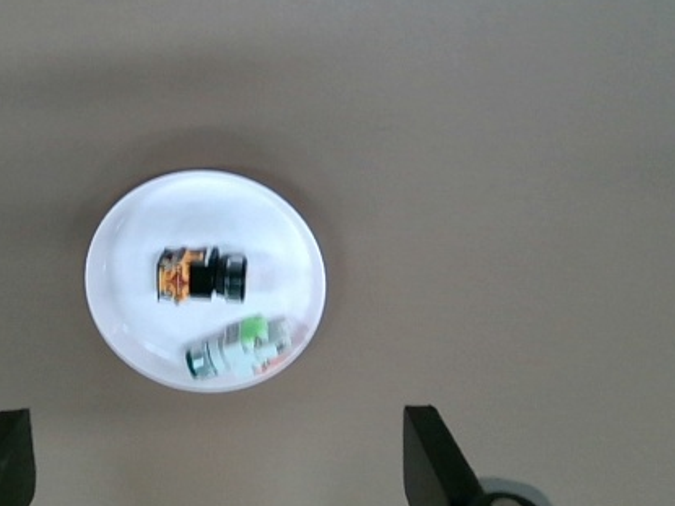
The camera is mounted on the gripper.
Question: Euclidean distance, fingertips → the plate at [127, 321]? Tell me briefly.
Answer: Looks like 0.354 m.

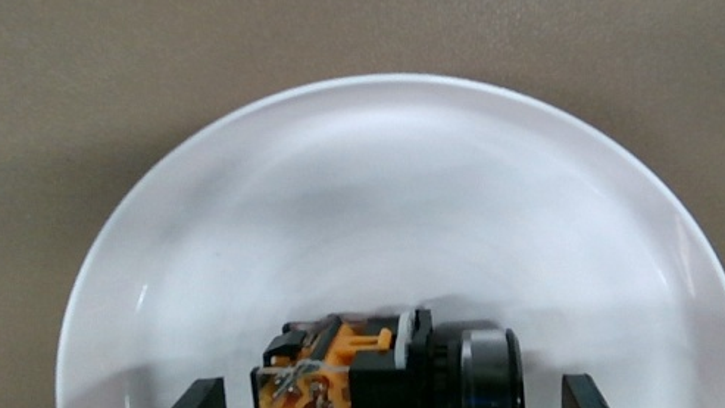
Question: Euclidean distance, fingertips → the orange switch at [386, 399]? Tell me briefly.
Answer: Looks like 0.026 m.

